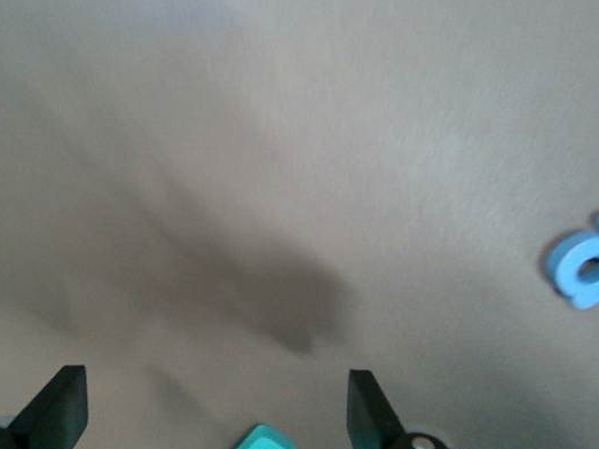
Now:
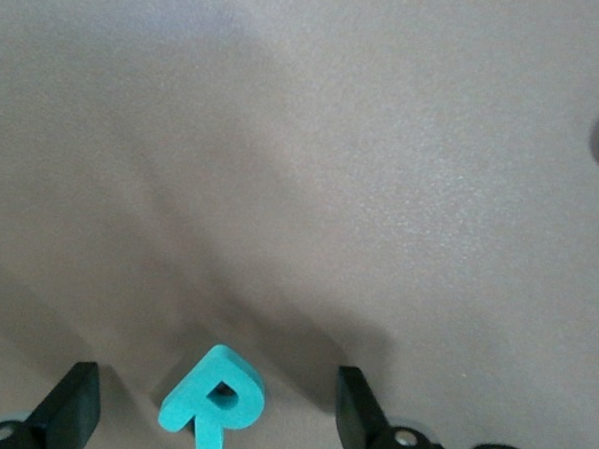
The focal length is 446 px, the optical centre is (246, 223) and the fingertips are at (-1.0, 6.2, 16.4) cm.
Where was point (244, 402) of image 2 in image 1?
out of view
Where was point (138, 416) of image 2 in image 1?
out of view
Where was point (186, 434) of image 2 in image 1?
out of view
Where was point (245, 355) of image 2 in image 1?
[282, 431]
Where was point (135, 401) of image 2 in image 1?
out of view
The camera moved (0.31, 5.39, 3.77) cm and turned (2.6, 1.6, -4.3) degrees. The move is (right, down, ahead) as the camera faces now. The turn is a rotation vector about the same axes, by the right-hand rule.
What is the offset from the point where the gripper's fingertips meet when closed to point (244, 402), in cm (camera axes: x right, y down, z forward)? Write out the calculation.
In image 1: out of view, so can't triangulate
Depth by eye: about 14.1 cm
Right of the camera = (x - centre x) * depth / focal length = (244 - 246) * 14.1 / 446 = -0.1 cm
Down from the camera = (y - centre y) * depth / focal length = (402 - 223) * 14.1 / 446 = 5.7 cm
Offset = (right, down, depth) - fingertips = (-0.1, 5.7, 14.1) - (-1.0, 6.2, 16.4) = (0.9, -0.5, -2.3) cm
Between the fingers? yes
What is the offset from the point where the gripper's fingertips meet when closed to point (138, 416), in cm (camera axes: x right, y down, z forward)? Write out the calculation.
In image 1: out of view, so can't triangulate
Depth by eye: about 15.3 cm
Right of the camera = (x - centre x) * depth / focal length = (138 - 246) * 15.3 / 446 = -3.7 cm
Down from the camera = (y - centre y) * depth / focal length = (416 - 223) * 15.3 / 446 = 6.6 cm
Offset = (right, down, depth) - fingertips = (-3.7, 6.6, 15.3) - (-1.0, 6.2, 16.4) = (-2.7, 0.4, -1.1) cm
Between the fingers? maybe
